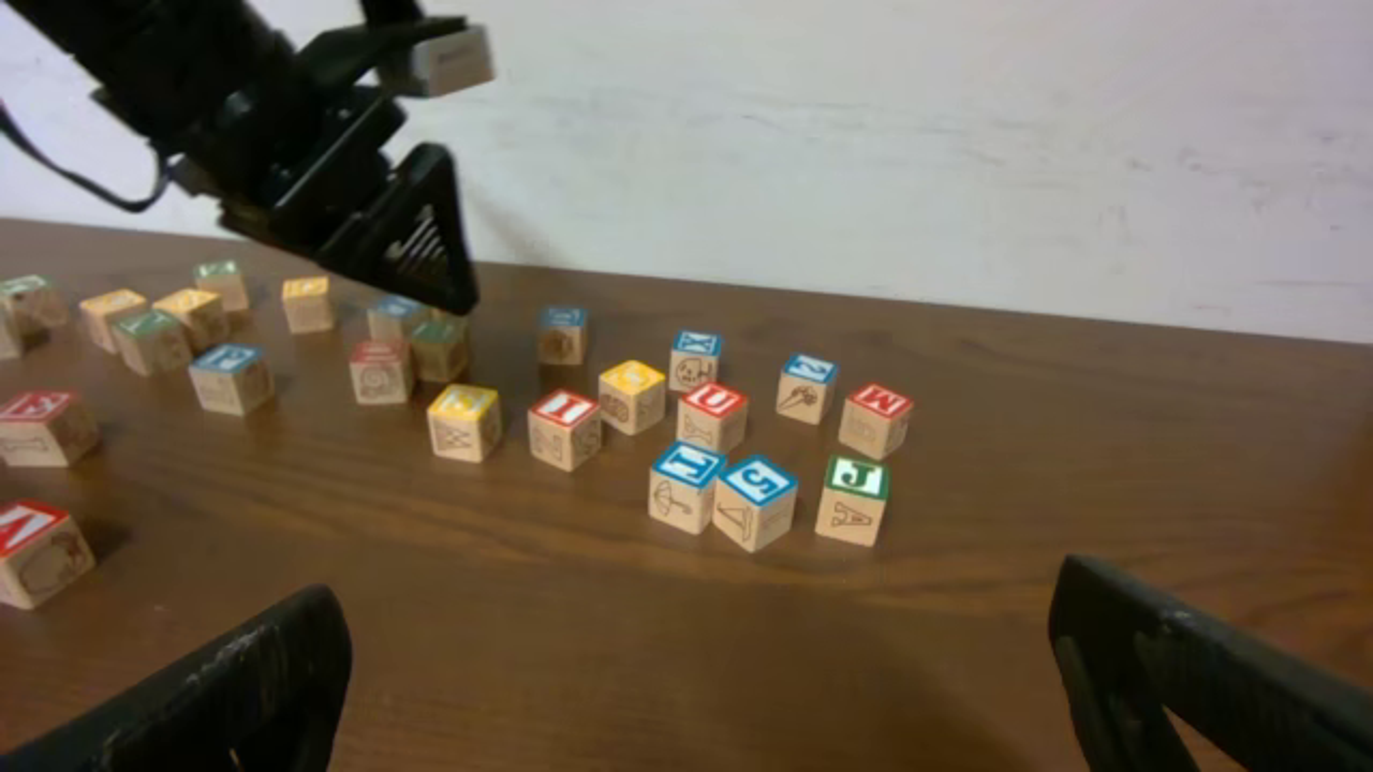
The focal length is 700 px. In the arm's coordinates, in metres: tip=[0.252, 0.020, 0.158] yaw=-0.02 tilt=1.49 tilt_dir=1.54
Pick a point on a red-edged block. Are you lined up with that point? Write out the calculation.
Red-edged block: at (46, 554)
Where the gripper would land, going straight down: below the image
Error right in the image ≈ -0.261 m
Error up in the image ≈ 0.153 m
Image right, in the arm's axes = (cos(yaw), sin(yaw)) = (cos(-0.02), sin(-0.02)) = (1.000, -0.020)
Image up, in the arm's axes = (-sin(yaw), cos(yaw)) = (0.020, 1.000)
Move = error right × image right + error up × image up = -0.261 × (1.000, -0.020) + 0.153 × (0.020, 1.000) = (-0.258, 0.158) m
New position = tip + move = (0.252, 0.020) + (-0.258, 0.158) = (-0.006, 0.178) m
Length of the move = √((-0.258)² + 0.158²) = 0.303 m
Lined up (within 0.02 m)? 0.303 ≥ 0.02, so no
